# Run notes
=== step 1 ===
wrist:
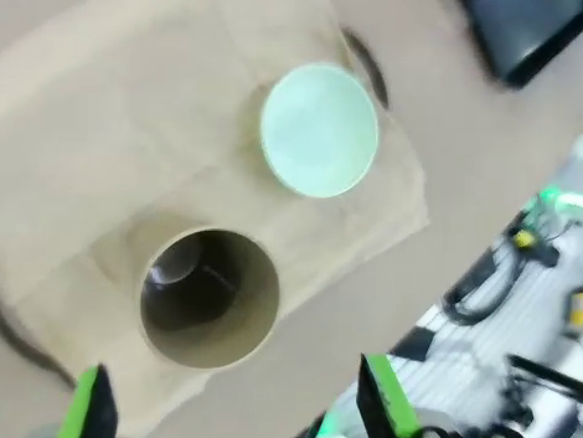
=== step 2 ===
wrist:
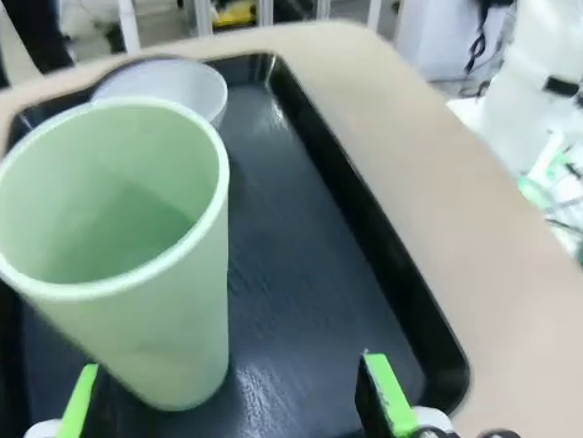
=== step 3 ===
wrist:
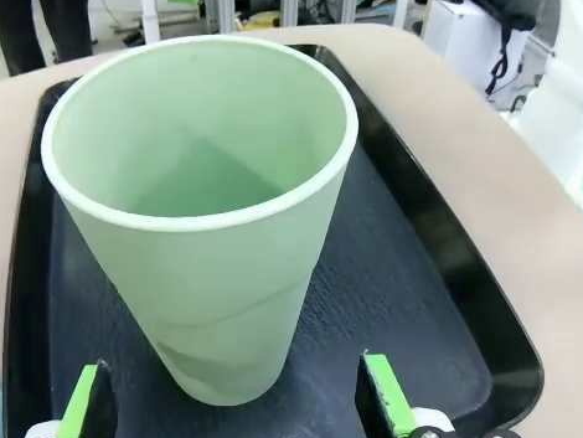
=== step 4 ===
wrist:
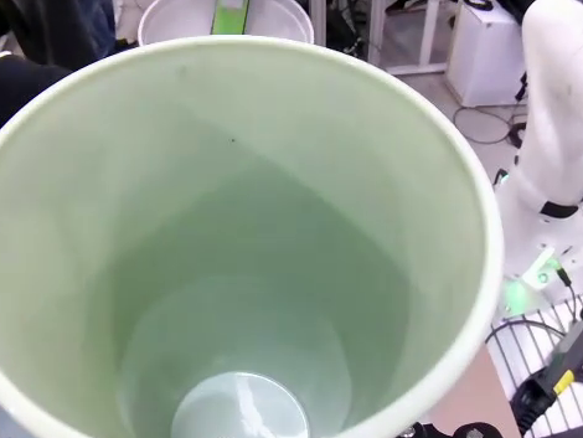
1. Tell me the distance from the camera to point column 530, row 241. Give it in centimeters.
58.2 cm.
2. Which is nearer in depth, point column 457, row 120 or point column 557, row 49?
Point column 557, row 49.
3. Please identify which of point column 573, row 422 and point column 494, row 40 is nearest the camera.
Point column 573, row 422.
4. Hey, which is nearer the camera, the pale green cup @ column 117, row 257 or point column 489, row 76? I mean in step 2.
The pale green cup @ column 117, row 257.
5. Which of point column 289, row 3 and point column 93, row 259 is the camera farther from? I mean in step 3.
Point column 289, row 3.
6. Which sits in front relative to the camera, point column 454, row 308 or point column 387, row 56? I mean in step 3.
Point column 454, row 308.
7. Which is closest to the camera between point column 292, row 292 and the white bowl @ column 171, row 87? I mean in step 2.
Point column 292, row 292.
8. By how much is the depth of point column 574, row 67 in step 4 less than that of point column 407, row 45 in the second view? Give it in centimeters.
166.0 cm.
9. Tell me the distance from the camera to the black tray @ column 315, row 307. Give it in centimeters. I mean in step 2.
29.7 cm.
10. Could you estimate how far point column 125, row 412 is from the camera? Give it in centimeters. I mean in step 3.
21.4 cm.
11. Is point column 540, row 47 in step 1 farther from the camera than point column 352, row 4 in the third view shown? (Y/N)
N.
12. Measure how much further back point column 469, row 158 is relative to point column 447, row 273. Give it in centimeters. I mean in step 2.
8.5 cm.
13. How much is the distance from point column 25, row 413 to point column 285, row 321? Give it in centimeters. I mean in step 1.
28.2 cm.
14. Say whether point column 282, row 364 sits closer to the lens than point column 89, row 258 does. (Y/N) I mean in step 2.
N.
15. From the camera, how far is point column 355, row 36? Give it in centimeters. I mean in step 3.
53.2 cm.
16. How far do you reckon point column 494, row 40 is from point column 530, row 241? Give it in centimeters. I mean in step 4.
152.7 cm.
